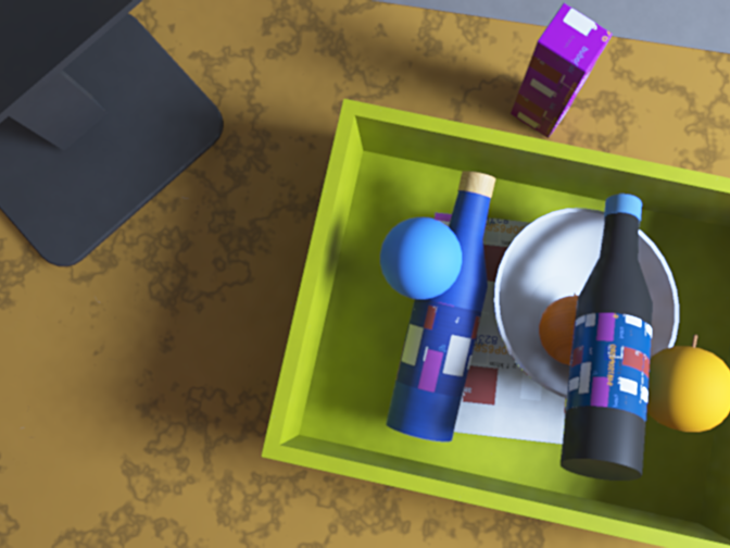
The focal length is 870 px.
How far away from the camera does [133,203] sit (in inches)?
32.94

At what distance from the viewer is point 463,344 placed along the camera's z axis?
73.3cm

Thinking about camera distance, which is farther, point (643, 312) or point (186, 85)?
point (186, 85)

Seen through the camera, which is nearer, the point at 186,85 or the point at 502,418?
the point at 502,418

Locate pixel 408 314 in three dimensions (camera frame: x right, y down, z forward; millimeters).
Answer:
(42, 38, 817)

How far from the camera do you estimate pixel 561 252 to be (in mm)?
783

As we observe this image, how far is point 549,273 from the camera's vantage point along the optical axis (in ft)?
2.579

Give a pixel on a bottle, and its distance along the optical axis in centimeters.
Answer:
[444,328], 72.8 centimeters

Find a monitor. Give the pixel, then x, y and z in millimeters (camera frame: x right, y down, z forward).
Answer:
[85, 134], at (-270, -135, 847)

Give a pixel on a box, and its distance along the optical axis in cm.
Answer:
[558, 69], 67.1 cm

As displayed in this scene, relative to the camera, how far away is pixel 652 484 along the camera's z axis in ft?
2.580

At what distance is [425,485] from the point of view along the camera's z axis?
0.684 meters

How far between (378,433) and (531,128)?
326 mm

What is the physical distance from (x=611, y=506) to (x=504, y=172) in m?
0.317

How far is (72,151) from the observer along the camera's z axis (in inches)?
33.31

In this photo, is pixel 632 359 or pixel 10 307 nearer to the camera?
pixel 632 359

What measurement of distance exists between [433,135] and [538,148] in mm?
88

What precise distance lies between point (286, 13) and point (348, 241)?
0.237m

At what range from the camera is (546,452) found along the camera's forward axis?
2.608ft

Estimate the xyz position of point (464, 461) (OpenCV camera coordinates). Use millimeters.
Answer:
(92, 174, 799)
